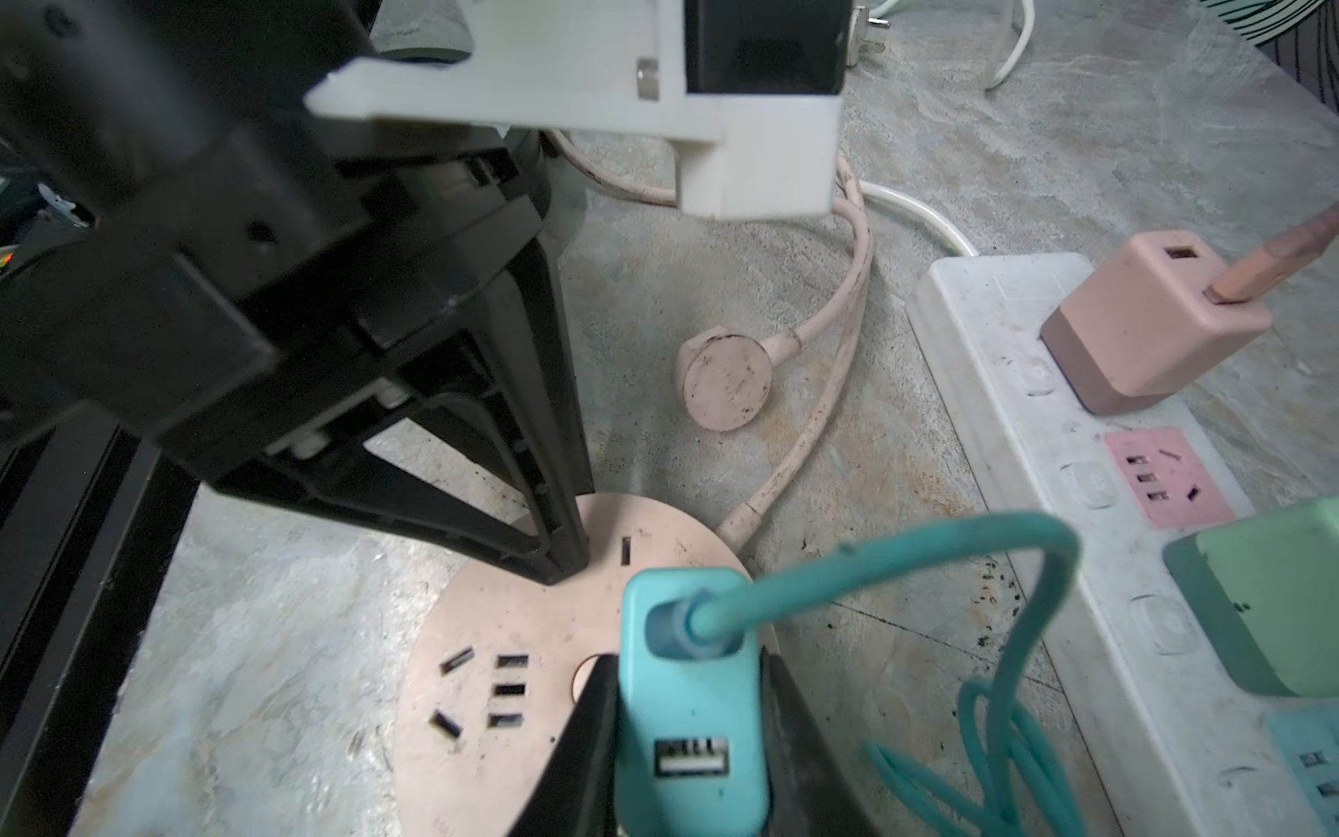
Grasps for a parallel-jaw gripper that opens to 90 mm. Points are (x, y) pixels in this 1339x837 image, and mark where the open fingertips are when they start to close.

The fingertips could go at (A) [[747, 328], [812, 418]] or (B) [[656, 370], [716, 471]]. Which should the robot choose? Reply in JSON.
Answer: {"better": "A", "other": "off_balance"}

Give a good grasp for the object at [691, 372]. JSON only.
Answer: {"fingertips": [[776, 330], [835, 374]]}

